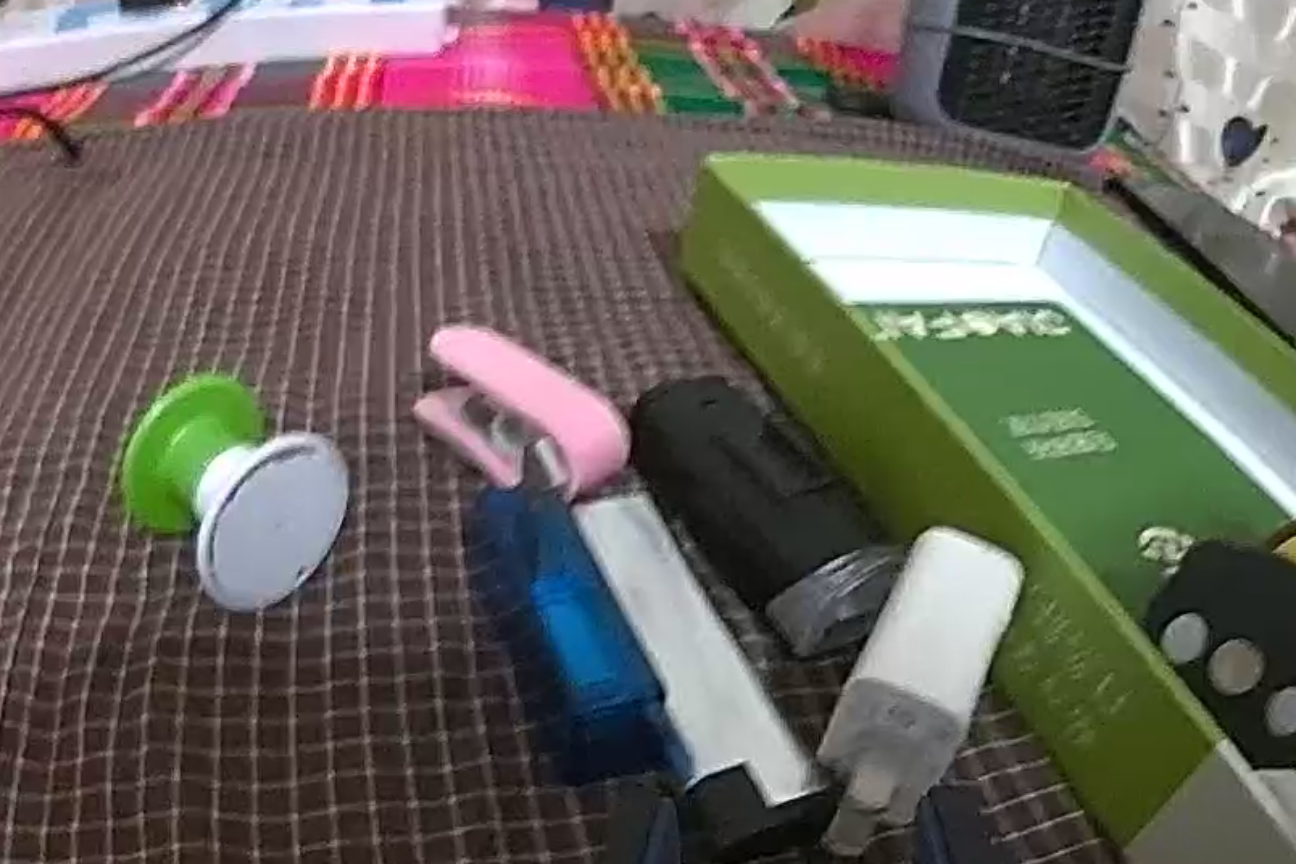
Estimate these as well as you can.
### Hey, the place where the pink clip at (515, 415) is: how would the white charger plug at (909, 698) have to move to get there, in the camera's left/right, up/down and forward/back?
Left by 72 millimeters / up by 49 millimeters / forward by 45 millimeters.

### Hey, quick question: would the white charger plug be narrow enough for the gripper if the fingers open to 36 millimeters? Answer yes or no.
Yes.

